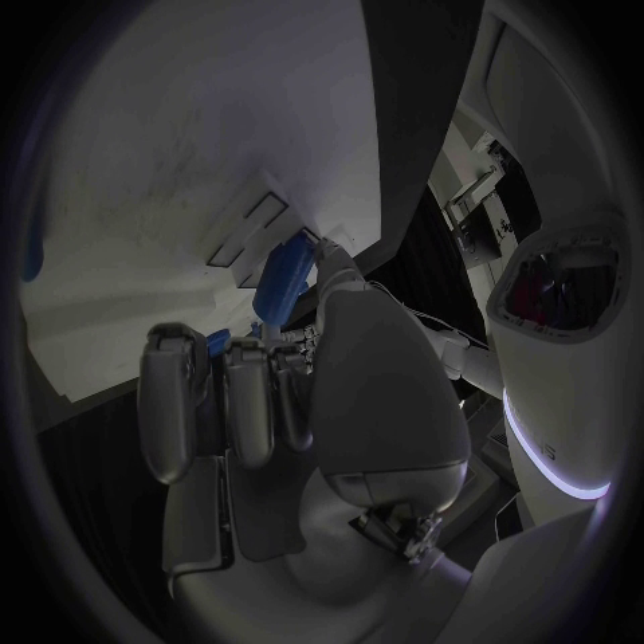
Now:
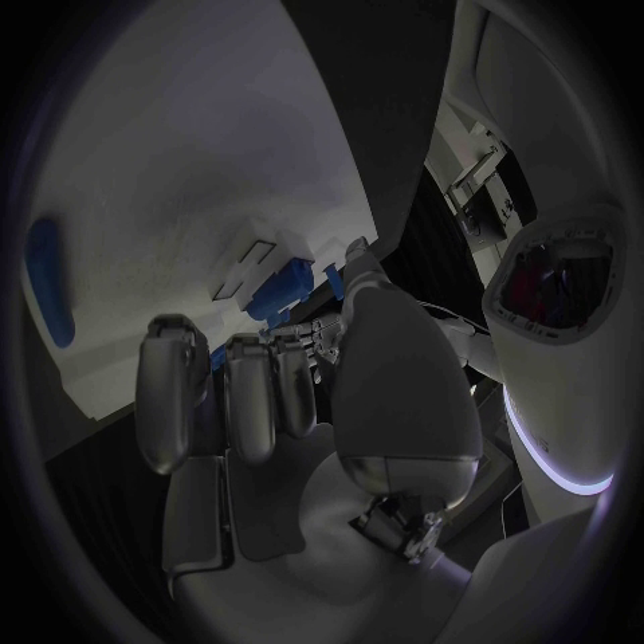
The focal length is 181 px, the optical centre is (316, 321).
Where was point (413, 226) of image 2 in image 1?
[410, 237]
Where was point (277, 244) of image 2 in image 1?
[288, 206]
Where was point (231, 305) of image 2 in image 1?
[227, 281]
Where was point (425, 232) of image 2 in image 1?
[422, 245]
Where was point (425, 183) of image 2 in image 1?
[425, 196]
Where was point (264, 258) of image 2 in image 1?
[272, 222]
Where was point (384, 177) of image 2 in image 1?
[398, 167]
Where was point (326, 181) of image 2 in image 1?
[346, 151]
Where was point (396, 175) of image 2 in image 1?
[409, 167]
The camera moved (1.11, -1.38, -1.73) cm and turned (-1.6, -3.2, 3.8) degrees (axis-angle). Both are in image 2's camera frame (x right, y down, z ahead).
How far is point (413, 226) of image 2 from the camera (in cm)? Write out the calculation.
In image 1: (410, 237)
Lens distortion: too large to triangulate
Depth by eye ≈ 112.9 cm
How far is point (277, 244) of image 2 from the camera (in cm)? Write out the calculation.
In image 1: (288, 206)
Lens distortion: too large to triangulate
Depth by eye ≈ 11.2 cm
